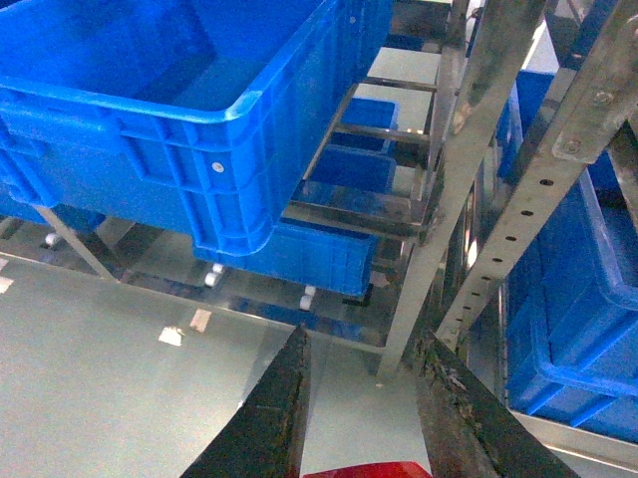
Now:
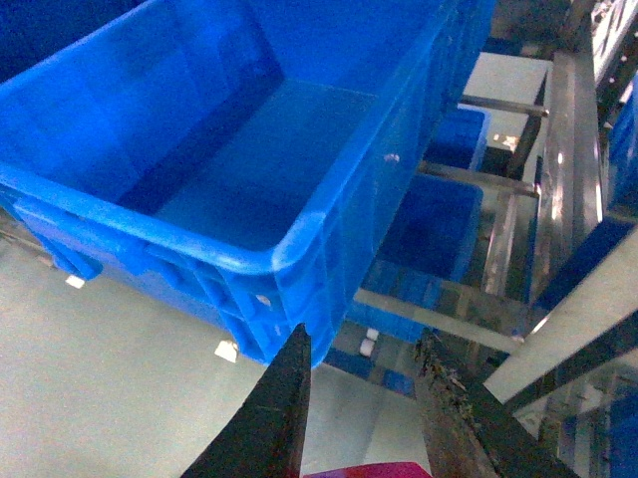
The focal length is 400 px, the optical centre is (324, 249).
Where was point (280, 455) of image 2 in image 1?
on the gripper
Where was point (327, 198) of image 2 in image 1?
[262, 85]
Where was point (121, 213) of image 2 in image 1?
[102, 97]
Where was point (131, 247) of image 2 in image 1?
[109, 128]
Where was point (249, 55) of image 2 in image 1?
[184, 34]
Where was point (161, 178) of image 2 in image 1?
hidden
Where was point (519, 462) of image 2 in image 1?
on the gripper
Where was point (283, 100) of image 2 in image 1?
[217, 72]
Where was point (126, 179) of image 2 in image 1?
hidden
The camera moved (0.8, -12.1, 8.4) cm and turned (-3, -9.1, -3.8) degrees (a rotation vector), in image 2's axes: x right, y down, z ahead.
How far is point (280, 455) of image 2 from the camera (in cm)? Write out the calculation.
Same point in image 1: it moves with the camera, so can't triangulate
Depth by eye: about 7.2 cm
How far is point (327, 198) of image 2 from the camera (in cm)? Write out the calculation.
Same point in image 1: (262, 85)
Lens distortion: small
With the camera's turn undone = (262, 85) rotated by (3, 9.1, 3.8) degrees = (337, 60)
Parallax in y = 60 - 198 = -138 px
Pixels from centre = 60 - 249 = -189 px
Depth = (focal length * move down - pixels from centre * move ahead) / parallax = (400 * (-12.1) - (-189) * 8.4) / (-138) = (-4840 - (-1587.6)) / (-138) = -3252.4 / (-138) = 23.6 cm
